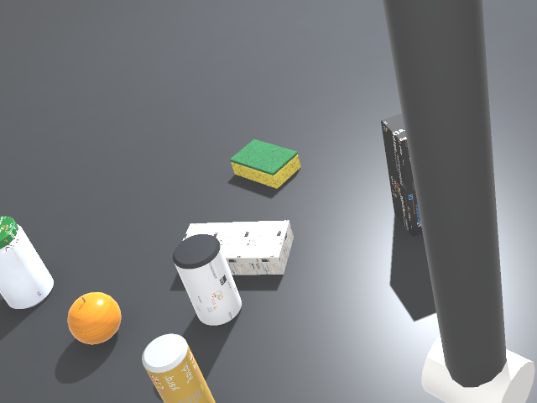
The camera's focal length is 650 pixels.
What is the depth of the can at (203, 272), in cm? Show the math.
Physical size: about 13.1 cm
Opposite edges: (190, 237), (224, 323)
Size in the image = sqrt((224 - 190)^2 + (323 - 237)^2) = 92 px
Depth = focal length * physical size / size in the image = 650 * 13.1 / 92 = 92.6 cm
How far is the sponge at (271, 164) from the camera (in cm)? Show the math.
Physical size: about 11.6 cm
Opposite edges: (236, 153), (294, 172)
Size in the image = sqrt((294 - 236)^2 + (172 - 153)^2) = 61 px
Depth = focal length * physical size / size in the image = 650 * 11.6 / 61 = 123.6 cm
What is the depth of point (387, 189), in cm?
106.1
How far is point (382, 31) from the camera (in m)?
1.52
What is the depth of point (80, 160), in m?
1.37
